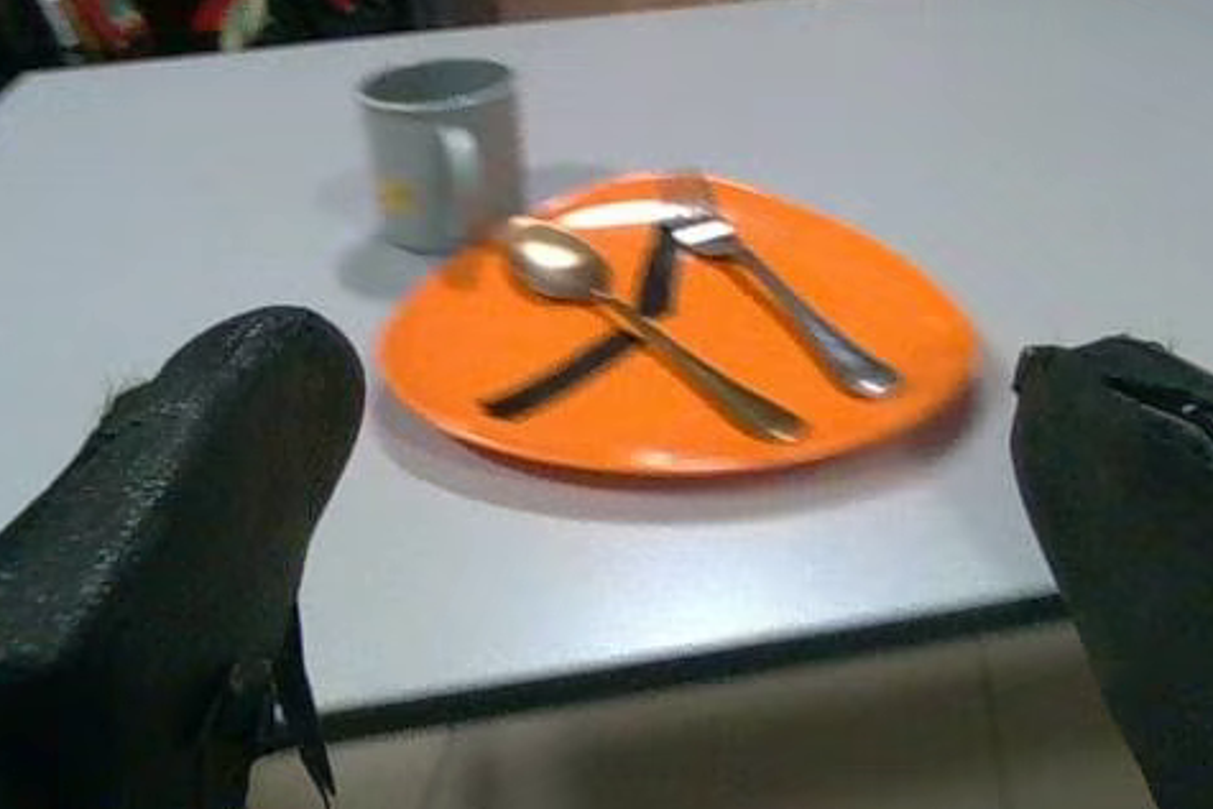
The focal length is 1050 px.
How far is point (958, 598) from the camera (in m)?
0.291
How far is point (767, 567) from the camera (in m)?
0.308
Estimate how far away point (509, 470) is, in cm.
35.1
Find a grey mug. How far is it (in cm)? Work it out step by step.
Pixel: (443, 151)
Edge pixels: (372, 170), (521, 143)
Apparent span = √((521 - 372)² + (170 - 143)²) = 151 px
Real span ≈ 6.8 cm
Distance = focal length · real span / apparent span = 1050 · 6.8 / 151 = 47.3 cm
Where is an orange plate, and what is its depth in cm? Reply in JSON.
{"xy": [900, 356], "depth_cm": 39.1}
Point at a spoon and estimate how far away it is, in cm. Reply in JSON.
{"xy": [616, 304], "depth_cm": 42.1}
